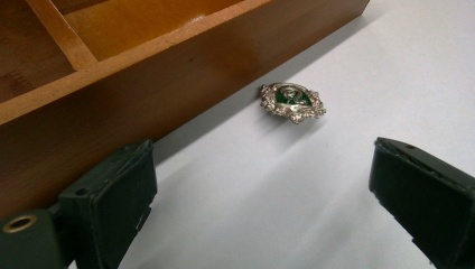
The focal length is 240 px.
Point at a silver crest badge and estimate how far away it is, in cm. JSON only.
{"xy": [292, 102], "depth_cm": 12.5}
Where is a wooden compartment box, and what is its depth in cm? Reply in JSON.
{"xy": [118, 66], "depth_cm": 7.7}
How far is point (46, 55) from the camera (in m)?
0.115
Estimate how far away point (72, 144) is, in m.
0.084
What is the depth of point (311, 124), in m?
0.134
